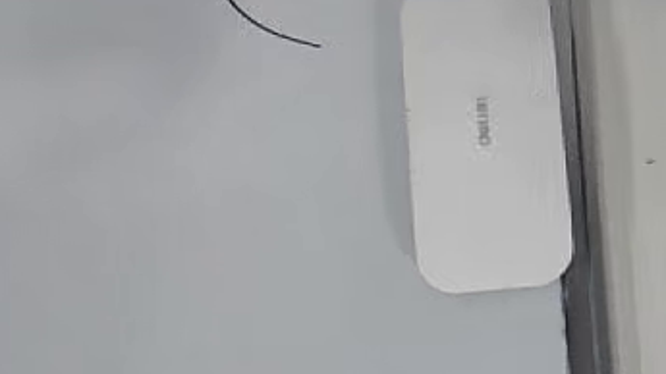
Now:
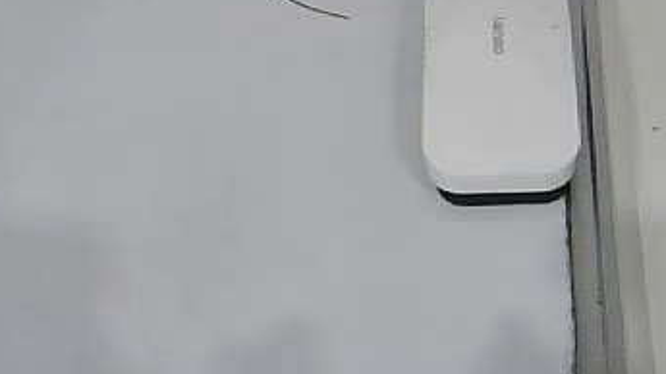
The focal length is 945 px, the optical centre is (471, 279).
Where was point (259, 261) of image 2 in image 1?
[276, 369]
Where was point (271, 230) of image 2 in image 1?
[281, 333]
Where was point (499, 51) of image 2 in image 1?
[485, 141]
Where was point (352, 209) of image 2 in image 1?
[355, 303]
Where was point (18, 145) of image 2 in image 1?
[16, 246]
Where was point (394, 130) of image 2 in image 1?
[385, 201]
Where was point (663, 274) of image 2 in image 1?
[654, 353]
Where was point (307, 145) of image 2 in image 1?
[301, 227]
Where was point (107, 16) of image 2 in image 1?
[64, 64]
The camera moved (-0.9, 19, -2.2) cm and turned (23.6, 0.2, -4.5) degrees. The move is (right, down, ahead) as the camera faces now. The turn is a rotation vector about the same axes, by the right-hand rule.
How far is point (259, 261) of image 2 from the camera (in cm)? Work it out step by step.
Same point in image 1: (276, 369)
Lens distortion: small
With the camera's turn undone = (276, 369) rotated by (-23.6, -0.2, 4.5) degrees = (222, 784)
Disparity in y = 784 - 261 = 523 px
Pixels from centre = 784 - 279 = 505 px
Depth = (focal length * move down - pixels from centre * move ahead) / disparity = (945 * 19 - 505 * (-2.2)) / 523 = (17955 - (-1111)) / 523 = 19066 / 523 = 36.5 cm
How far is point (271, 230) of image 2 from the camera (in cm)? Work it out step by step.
Same point in image 1: (281, 333)
Lens distortion: small
With the camera's turn undone = (281, 333) rotated by (-23.6, -0.2, 4.5) degrees = (235, 739)
Disparity in y = 739 - 230 = 509 px
Pixels from centre = 739 - 279 = 460 px
Depth = (focal length * move down - pixels from centre * move ahead) / disparity = (945 * 19 - 460 * (-2.2)) / 509 = (17955 - (-1012)) / 509 = 18967 / 509 = 37.3 cm
